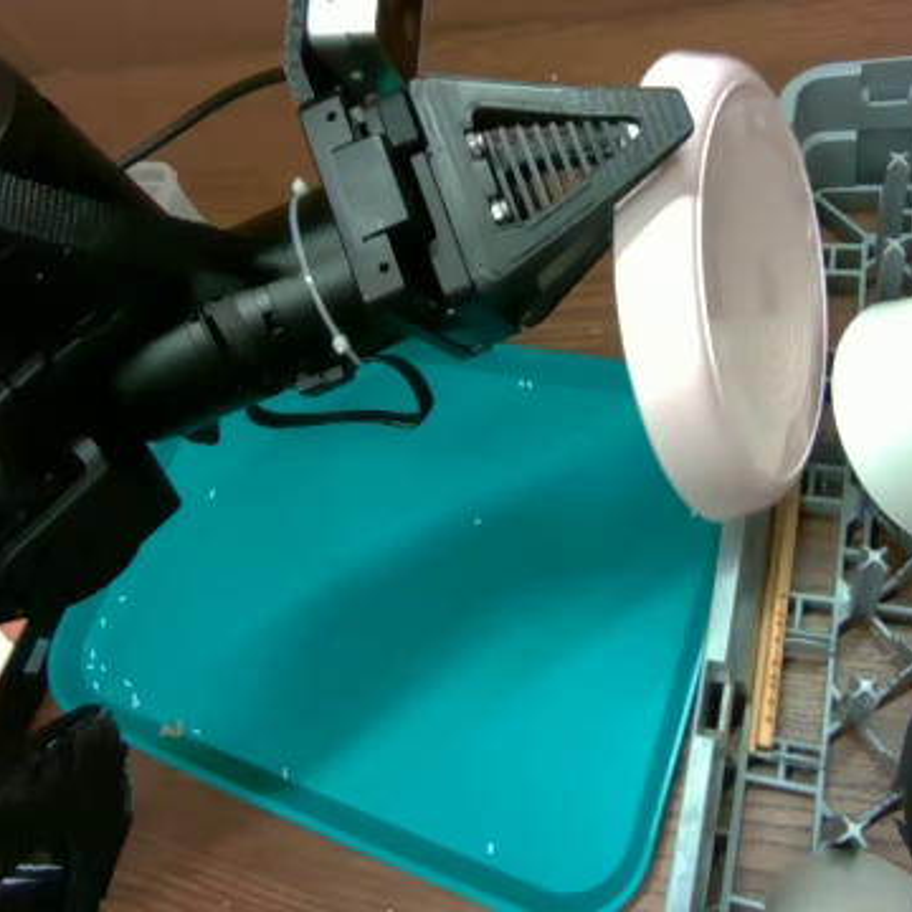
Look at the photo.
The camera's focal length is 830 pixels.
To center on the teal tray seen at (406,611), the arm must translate left.
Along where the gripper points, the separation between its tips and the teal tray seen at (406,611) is 13.1 inches.
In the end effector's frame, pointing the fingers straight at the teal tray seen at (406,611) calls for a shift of 2.6 inches left and 8.6 inches down.
